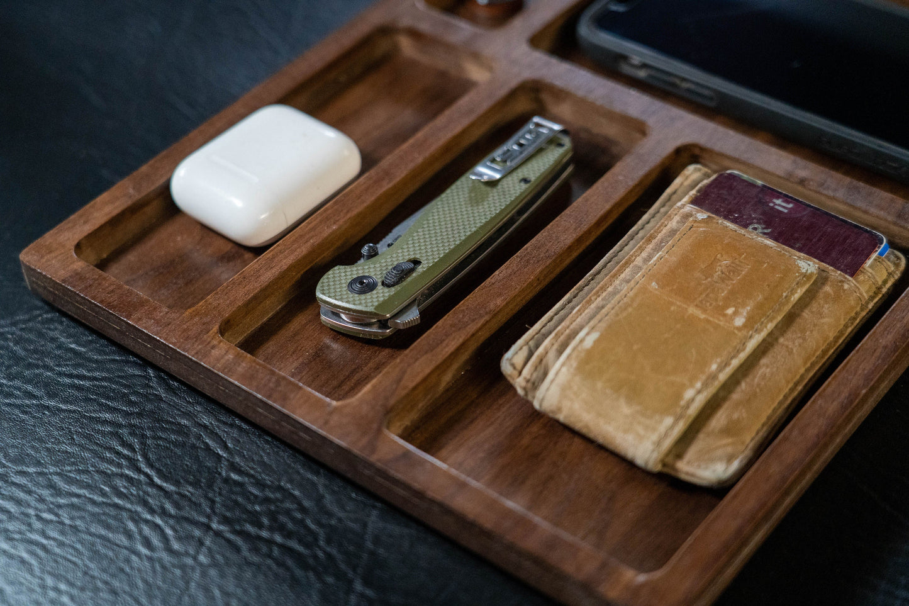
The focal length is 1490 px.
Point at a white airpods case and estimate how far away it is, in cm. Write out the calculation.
Pixel: (265, 173)
Edges: (177, 205), (353, 143)
Apparent span = sqrt((353 - 177)**2 + (205 - 143)**2) = 187 px
True span ~ 5.3 cm
Depth = focal length * true span / apparent span = 1490 * 5.3 / 187 = 42.2 cm
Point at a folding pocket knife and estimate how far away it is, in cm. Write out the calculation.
Pixel: (445, 235)
Edges: (332, 328), (568, 136)
Apparent span = sqrt((568 - 332)**2 + (328 - 136)**2) = 304 px
True span ~ 8.3 cm
Depth = focal length * true span / apparent span = 1490 * 8.3 / 304 = 40.7 cm
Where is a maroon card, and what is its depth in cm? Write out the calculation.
Pixel: (790, 221)
Edges: (704, 189), (881, 252)
Apparent span = sqrt((881 - 704)**2 + (252 - 189)**2) = 188 px
True span ~ 5.1 cm
Depth = focal length * true span / apparent span = 1490 * 5.1 / 188 = 40.4 cm
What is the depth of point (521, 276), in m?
0.398
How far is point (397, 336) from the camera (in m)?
0.401
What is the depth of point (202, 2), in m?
0.539
